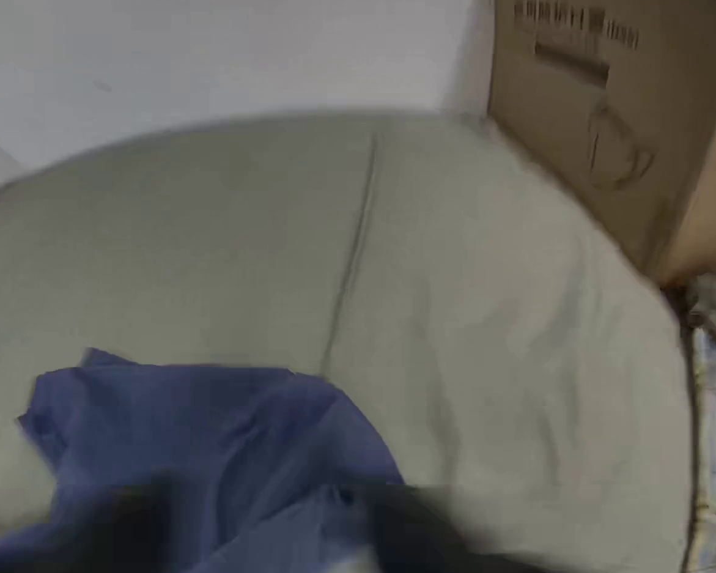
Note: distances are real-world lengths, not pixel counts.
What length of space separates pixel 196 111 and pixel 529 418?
33.62 inches

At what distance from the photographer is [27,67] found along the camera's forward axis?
0.487 m

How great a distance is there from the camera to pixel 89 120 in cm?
64.4

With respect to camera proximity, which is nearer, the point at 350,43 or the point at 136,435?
the point at 136,435

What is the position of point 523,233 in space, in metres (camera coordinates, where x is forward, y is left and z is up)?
(0.389, -0.198, 0.065)

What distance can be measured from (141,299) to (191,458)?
0.185 metres

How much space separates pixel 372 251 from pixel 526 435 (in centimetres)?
21.3

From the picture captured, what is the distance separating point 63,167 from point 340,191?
740mm

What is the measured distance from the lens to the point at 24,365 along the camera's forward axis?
0.216 meters

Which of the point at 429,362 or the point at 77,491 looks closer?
the point at 77,491

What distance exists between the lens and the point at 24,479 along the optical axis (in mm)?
143

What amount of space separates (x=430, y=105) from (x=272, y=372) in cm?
76.7

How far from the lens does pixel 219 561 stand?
13.0 centimetres

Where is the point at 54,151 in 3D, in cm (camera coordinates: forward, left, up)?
(66.5, 80.1, 41.8)

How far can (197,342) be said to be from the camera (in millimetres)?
252

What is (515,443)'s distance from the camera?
0.208 meters

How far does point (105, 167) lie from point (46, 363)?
0.527 meters

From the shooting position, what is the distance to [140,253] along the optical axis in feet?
1.111

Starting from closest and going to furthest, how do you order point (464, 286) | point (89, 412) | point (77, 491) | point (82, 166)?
point (77, 491) < point (89, 412) < point (464, 286) < point (82, 166)

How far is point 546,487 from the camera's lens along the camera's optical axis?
18.5cm

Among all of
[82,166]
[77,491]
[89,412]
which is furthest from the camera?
[82,166]

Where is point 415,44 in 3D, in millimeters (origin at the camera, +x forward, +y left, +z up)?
(669, -160, 536)

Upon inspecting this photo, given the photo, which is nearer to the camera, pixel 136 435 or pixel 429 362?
pixel 136 435
